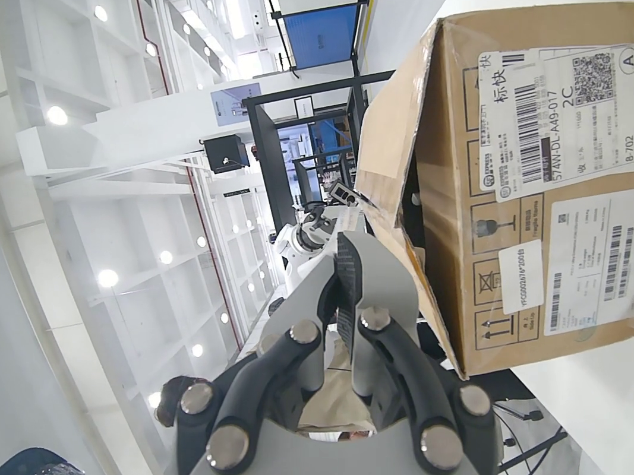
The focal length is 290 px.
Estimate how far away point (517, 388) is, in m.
0.890
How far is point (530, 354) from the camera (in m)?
0.212
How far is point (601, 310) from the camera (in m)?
0.206
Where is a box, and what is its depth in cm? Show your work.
Position in the image: (571, 193)
Edge pixels: (519, 8), (519, 366)
Apparent span = 366 − 8 = 358 px
True span ≈ 23.9 cm
Distance = focal length × true span ÷ apparent span = 290 × 23.9 ÷ 358 = 19.4 cm
